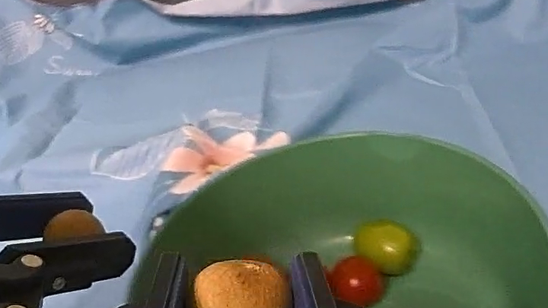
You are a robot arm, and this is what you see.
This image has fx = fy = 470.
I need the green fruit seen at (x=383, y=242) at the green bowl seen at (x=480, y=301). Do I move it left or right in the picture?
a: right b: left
a
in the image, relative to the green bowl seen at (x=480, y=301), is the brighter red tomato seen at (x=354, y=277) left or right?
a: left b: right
a
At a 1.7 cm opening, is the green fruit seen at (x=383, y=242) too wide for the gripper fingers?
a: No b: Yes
b
